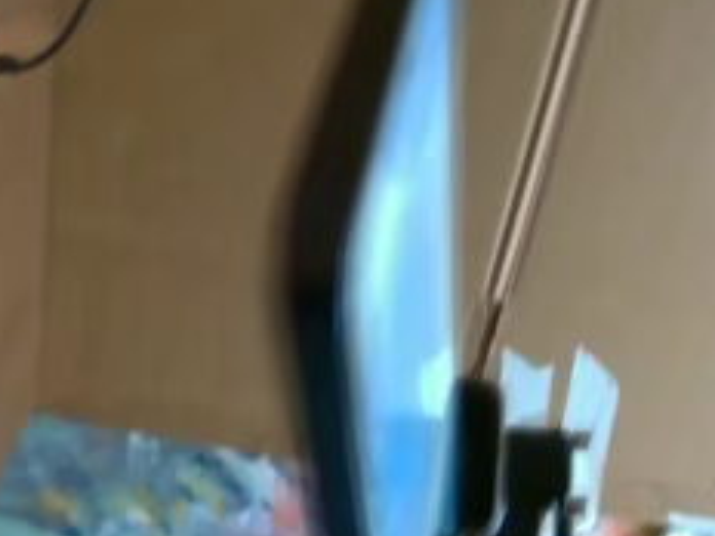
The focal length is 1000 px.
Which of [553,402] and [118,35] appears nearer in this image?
[118,35]

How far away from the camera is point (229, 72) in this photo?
0.889 m

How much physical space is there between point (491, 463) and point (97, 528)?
0.933 metres

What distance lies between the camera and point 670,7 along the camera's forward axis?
0.874 metres

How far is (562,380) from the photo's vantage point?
1023mm

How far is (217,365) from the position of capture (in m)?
1.012

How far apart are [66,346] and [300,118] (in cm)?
34.1

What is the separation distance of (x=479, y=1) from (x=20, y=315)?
488 millimetres

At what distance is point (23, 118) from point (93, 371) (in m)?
0.314

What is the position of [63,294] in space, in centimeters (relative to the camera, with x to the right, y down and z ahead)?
(-29.6, 2.6, 97.7)

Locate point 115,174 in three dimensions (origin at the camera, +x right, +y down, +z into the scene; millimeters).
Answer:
(-229, -88, 925)

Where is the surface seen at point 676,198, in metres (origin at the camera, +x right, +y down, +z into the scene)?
(0.282, -0.062, 0.944)

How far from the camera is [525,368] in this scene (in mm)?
1016

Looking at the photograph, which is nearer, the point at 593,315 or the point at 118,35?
the point at 118,35

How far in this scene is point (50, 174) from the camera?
0.922 meters

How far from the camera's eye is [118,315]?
3.243 feet

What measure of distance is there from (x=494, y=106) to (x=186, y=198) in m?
0.292

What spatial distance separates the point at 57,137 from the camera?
35.83 inches

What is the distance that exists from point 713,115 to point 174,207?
48.4cm

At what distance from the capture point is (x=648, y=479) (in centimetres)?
107.2
